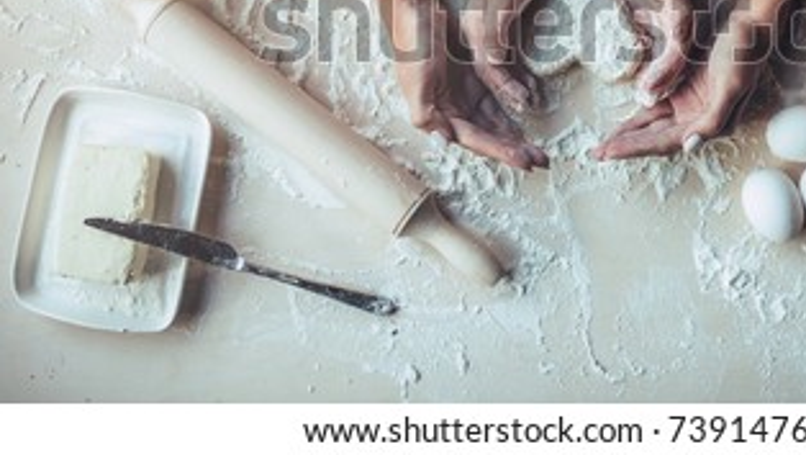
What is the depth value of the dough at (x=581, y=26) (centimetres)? The camera sees the dough at (x=581, y=26) at a depth of 117.1 centimetres.
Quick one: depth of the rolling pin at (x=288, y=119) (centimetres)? The rolling pin at (x=288, y=119) has a depth from the camera of 115.4 centimetres.
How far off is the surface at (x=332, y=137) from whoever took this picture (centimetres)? Along the camera's viewing axis, the surface at (x=332, y=137) is 115.9 centimetres out.
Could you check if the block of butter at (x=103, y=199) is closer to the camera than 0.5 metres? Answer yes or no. No.
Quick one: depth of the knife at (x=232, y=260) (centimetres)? The knife at (x=232, y=260) is at a depth of 116.2 centimetres.
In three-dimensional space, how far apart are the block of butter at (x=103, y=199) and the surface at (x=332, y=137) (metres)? distance from the block of butter at (x=103, y=199) to the surface at (x=332, y=137) is roughly 0.173 metres
